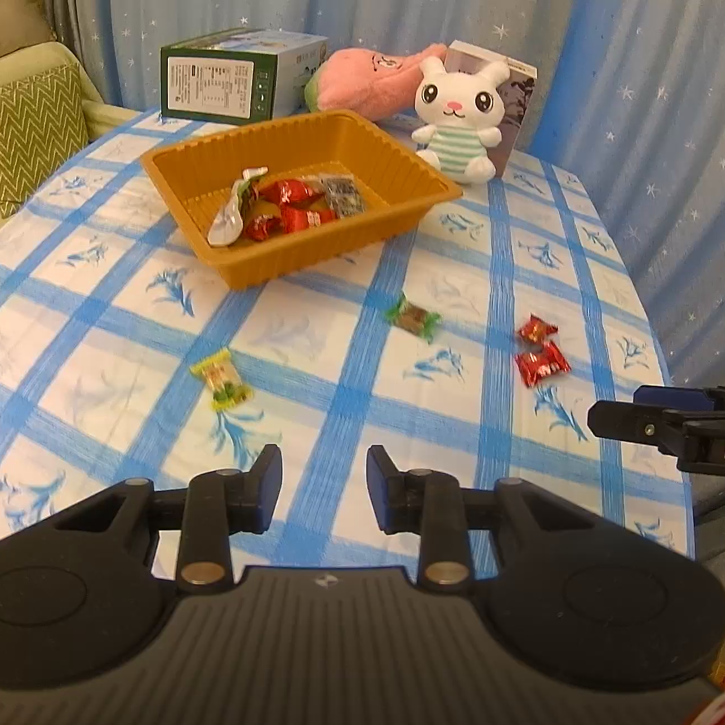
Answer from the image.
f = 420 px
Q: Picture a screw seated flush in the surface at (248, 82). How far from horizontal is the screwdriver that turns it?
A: ~3°
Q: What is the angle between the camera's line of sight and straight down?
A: ~37°
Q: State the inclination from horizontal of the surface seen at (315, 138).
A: ~76°
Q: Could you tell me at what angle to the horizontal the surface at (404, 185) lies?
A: ~76°
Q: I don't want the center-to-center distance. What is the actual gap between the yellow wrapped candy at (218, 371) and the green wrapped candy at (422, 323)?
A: ~133 mm
